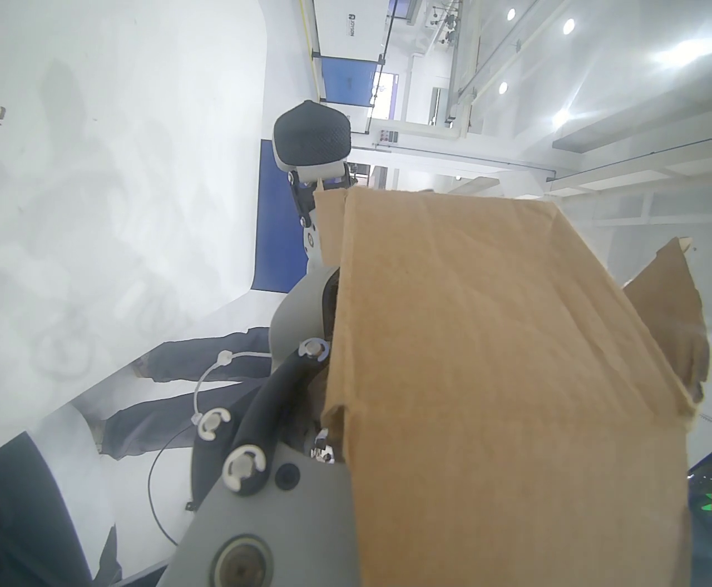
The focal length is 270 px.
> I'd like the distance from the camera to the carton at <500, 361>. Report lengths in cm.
I'd estimate 6.4 centimeters.
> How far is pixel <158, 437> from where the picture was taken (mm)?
That's 891 millimeters.
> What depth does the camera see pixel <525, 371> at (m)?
Roughly 0.063 meters from the viewpoint.
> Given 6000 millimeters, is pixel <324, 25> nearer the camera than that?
yep
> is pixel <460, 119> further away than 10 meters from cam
nope
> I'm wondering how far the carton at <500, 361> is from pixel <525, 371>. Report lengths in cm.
0.6 centimeters or so.
